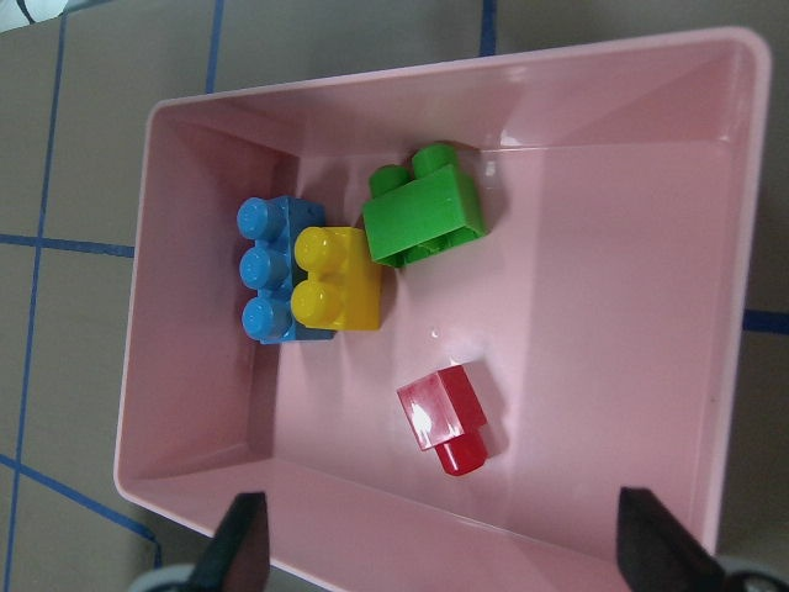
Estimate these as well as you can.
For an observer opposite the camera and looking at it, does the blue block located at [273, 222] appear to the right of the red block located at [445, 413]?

Yes.

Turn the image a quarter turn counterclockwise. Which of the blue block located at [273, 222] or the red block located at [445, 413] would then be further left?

The blue block.

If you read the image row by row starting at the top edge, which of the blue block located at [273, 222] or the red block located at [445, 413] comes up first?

The blue block.

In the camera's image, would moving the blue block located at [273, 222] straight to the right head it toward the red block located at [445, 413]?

Yes.

